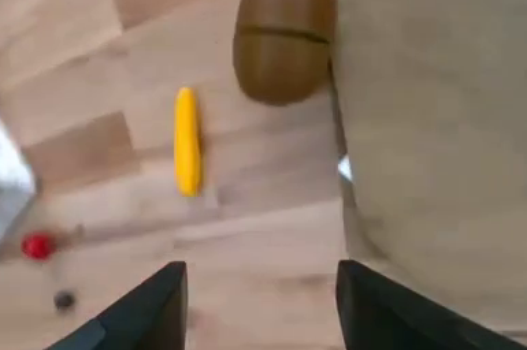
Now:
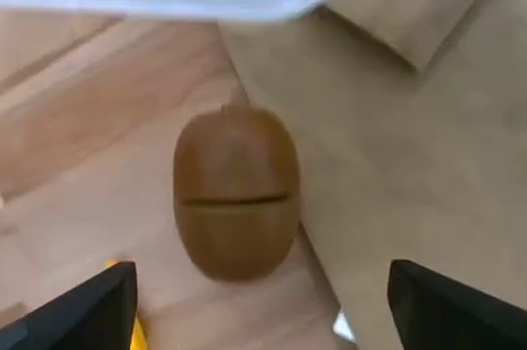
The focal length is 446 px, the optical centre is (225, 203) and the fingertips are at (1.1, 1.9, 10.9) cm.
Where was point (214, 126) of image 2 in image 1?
out of view
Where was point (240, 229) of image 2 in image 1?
[277, 52]
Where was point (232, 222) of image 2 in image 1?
[272, 45]
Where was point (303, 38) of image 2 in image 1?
out of view
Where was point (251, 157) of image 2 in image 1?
out of view
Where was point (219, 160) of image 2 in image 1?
out of view
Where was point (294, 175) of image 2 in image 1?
[329, 23]
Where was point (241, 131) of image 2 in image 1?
out of view
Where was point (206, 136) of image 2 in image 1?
out of view
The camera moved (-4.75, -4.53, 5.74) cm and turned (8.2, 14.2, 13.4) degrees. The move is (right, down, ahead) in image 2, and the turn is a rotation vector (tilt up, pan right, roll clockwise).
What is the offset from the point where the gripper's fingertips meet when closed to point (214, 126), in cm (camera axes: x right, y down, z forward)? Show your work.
Same point in image 1: out of view, so can't triangulate
Depth by eye ≈ 15.7 cm
Right of the camera = (x − centre x) × depth / focal length = (214 − 225) × 15.7 / 446 = -0.4 cm
Down from the camera = (y − centre y) × depth / focal length = (126 − 203) × 15.7 / 446 = -2.7 cm
Offset = (right, down, depth) − fingertips = (-0.4, -2.7, 15.7) − (1.1, 1.9, 10.9) = (-1.5, -4.6, 4.8) cm
Is that point where the fingertips would close? no
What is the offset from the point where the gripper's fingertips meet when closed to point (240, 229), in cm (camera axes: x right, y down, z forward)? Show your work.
Same point in image 1: (277, 52)
Lens distortion: small
Without the rotation = (277, 52) rotated by (-8.2, -14.2, -13.4) degrees = (139, 124)
Parallax in y = 124 − 229 = -105 px
Pixels from centre = 124 − 203 = -79 px
Depth = (focal length × move down − pixels from centre × move ahead) / parallax = (446 × (-4.53) − (-79) × 5.74) / (-105) = (-2020.38 − (-453.46)) / (-105) = -1566.92 / (-105) = 14.9 cm
Right of the camera = (x − centre x) × depth / focal length = (240 − 225) × 14.9 / 446 = 0.5 cm
Down from the camera = (y − centre y) × depth / focal length = (229 − 203) × 14.9 / 446 = 0.9 cm
Offset = (right, down, depth) − fingertips = (0.5, 0.9, 14.9) − (1.1, 1.9, 10.9) = (-0.6, -1.0, 4.0) cm
Is that point where the fingertips would close? no
